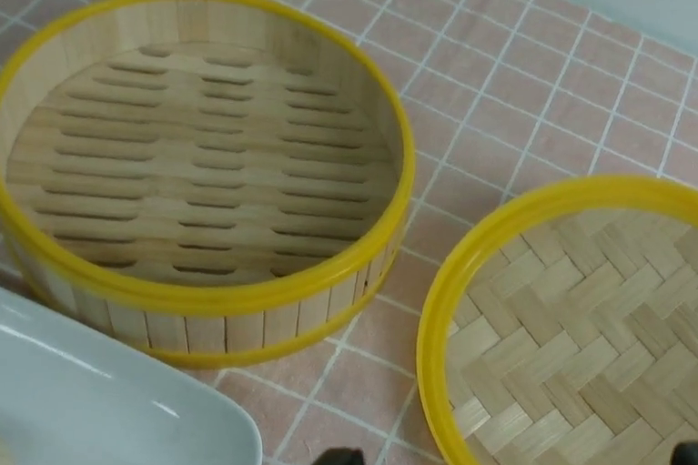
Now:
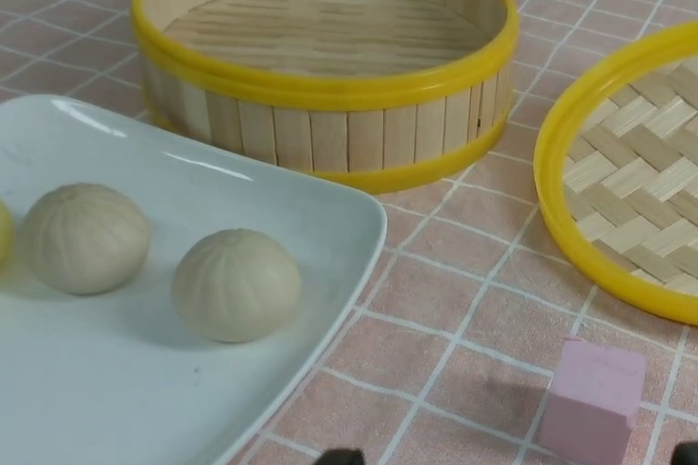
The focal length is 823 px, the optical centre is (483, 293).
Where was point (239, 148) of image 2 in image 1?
[108, 328]
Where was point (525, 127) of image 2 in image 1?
[416, 257]
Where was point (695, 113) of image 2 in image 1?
[580, 278]
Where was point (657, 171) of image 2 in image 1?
[537, 346]
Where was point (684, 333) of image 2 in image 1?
out of view
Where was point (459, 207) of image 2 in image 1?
[340, 385]
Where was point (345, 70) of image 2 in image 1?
[226, 201]
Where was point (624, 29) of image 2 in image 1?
[531, 97]
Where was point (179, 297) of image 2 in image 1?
out of view
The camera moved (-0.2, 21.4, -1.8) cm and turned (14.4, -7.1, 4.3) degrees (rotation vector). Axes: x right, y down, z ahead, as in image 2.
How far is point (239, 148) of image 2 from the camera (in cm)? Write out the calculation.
Same point in image 1: (108, 328)
Lens distortion: small
With the camera's turn undone = (108, 328) rotated by (-14.4, 7.1, -4.3) degrees = (223, 560)
Shift in y = 560 - 148 = 412 px
Pixels from centre = 560 - 293 = 267 px
Depth = (focal length * move down - pixels from centre * move ahead) / shift = (823 * 21.4 - 267 * (-1.8)) / 412 = (17612.2 - (-480.6)) / 412 = 18092.8 / 412 = 43.9 cm
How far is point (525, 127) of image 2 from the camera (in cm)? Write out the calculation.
Same point in image 1: (416, 257)
Lens distortion: small
With the camera's turn undone = (416, 257) rotated by (-14.4, 7.1, -4.3) degrees = (524, 468)
Shift in y = 468 - 127 = 341 px
Pixels from centre = 468 - 293 = 175 px
Depth = (focal length * move down - pixels from centre * move ahead) / shift = (823 * 21.4 - 175 * (-1.8)) / 341 = (17612.2 - (-315)) / 341 = 17927.2 / 341 = 52.6 cm
